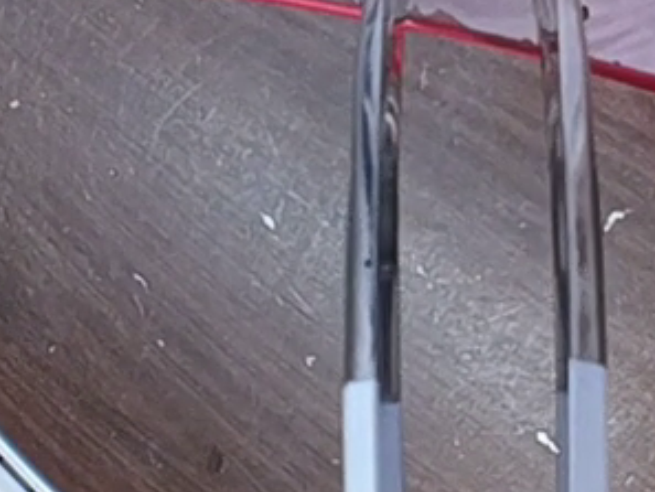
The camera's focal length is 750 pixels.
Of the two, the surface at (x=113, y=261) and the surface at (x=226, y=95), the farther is the surface at (x=113, y=261).
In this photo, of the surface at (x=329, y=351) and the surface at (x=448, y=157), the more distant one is the surface at (x=329, y=351).
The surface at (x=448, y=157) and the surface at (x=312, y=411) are 9.6 centimeters apart.
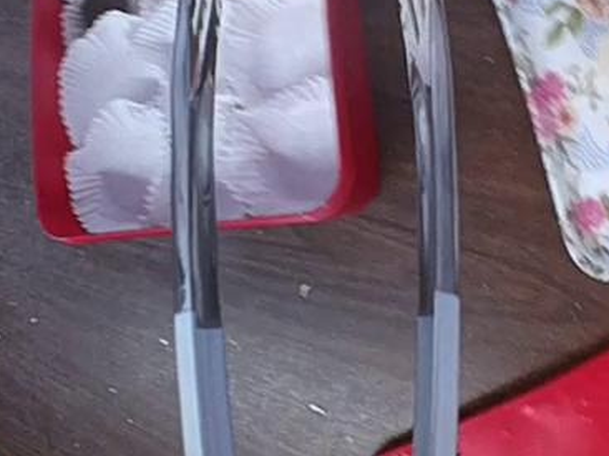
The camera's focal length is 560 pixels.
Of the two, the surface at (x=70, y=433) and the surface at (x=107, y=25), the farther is the surface at (x=70, y=433).
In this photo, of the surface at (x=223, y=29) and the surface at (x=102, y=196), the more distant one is the surface at (x=102, y=196).
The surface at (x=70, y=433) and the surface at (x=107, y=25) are 28.9 centimeters apart.
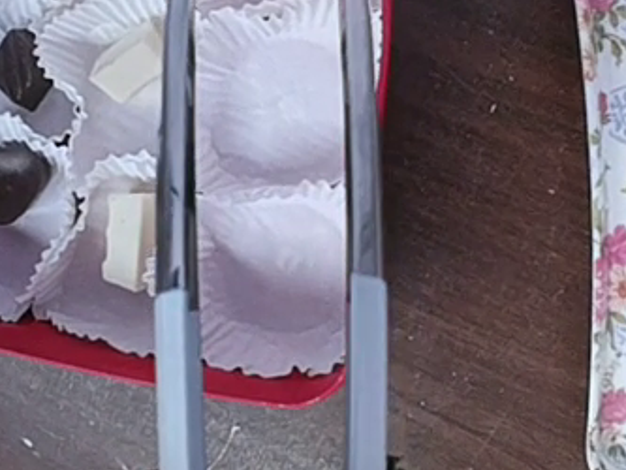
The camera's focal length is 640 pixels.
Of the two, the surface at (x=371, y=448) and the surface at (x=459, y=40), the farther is the surface at (x=459, y=40).
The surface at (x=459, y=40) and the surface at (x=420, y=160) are 4.7 centimeters apart.
